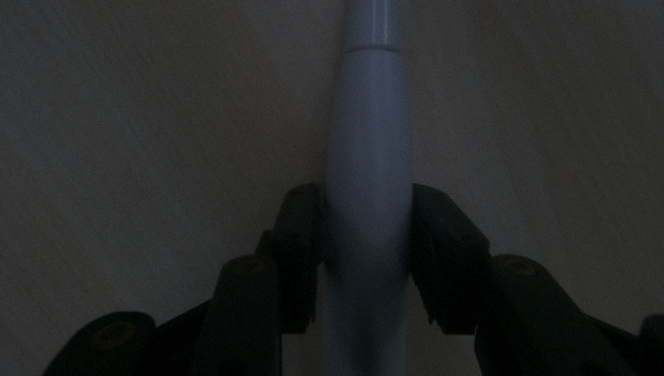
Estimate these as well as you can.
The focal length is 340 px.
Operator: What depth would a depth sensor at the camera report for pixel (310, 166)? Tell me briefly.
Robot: It's 4.5 inches away.
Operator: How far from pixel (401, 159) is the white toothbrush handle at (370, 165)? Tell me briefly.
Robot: Looks like 0.3 inches.
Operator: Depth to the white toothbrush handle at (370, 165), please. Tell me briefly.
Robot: The depth is 3.2 inches.
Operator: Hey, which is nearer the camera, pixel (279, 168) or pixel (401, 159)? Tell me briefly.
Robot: Going with pixel (401, 159).
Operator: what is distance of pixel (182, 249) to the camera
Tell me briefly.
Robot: Depth: 4.6 inches.
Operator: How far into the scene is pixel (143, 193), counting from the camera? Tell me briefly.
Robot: Roughly 4.4 inches from the viewpoint.
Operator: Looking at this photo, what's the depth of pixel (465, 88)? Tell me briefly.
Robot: Approximately 4.5 inches.
